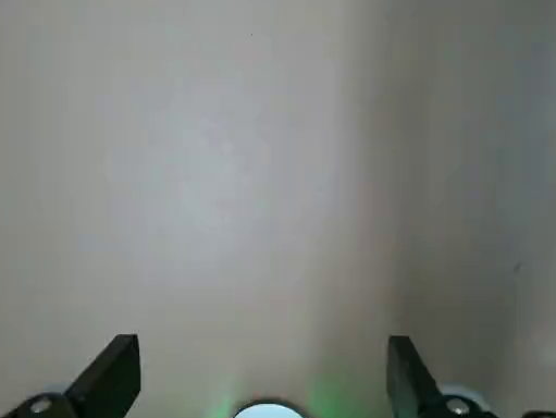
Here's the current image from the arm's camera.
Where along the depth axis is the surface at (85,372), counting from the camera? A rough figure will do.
113 mm
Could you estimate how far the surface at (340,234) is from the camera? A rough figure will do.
629 mm
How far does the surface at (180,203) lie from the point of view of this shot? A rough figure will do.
626 mm
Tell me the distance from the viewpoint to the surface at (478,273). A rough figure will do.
636 mm
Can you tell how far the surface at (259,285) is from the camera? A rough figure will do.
659 mm
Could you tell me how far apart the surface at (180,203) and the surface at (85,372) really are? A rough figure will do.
524 mm
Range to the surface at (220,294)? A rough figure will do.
667 mm
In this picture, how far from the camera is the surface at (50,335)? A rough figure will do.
704 mm
